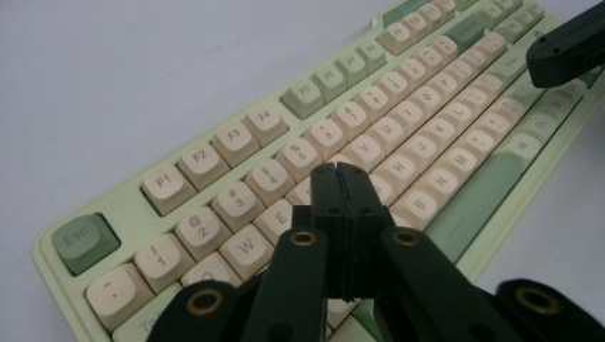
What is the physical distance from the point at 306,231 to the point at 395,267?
0.81 inches

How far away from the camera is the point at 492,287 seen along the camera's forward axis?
154 millimetres

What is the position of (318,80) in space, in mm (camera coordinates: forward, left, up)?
(175, -9, 51)

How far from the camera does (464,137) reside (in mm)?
171

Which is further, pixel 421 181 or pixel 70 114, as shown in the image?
pixel 70 114

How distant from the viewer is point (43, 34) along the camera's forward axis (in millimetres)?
245

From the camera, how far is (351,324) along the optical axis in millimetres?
118

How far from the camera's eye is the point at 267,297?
0.053m

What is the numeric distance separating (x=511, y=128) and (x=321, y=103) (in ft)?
0.366

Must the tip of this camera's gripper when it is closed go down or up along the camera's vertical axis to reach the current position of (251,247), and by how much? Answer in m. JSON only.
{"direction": "down", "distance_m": 0.024}

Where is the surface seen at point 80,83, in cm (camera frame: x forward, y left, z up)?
(21.8, 15.8, 6.3)

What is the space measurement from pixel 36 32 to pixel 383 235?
31.8 cm

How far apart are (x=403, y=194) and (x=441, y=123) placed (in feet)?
0.169

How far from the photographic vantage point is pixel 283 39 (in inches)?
10.06

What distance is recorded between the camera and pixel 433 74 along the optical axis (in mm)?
196

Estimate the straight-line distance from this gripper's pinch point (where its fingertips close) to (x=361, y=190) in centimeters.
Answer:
3.3

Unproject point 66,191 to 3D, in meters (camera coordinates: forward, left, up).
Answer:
(0.173, 0.133, -0.011)

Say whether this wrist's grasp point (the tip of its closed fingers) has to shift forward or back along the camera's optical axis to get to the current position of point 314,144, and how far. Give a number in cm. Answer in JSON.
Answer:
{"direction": "forward", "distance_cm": 4.4}

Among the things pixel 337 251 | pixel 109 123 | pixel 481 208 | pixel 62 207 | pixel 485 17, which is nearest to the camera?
pixel 337 251

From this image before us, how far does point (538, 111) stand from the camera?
183 mm

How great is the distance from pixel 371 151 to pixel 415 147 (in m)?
0.025

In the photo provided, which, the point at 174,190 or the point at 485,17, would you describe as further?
the point at 485,17

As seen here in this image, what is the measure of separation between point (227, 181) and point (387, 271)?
0.100 metres

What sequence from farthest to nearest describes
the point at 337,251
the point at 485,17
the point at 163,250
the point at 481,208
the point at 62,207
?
the point at 485,17 → the point at 62,207 → the point at 481,208 → the point at 163,250 → the point at 337,251

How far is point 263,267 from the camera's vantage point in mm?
130

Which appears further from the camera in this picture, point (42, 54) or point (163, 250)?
point (42, 54)

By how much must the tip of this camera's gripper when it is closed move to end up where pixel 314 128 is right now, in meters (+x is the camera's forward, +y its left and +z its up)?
(0.045, 0.004, 0.029)
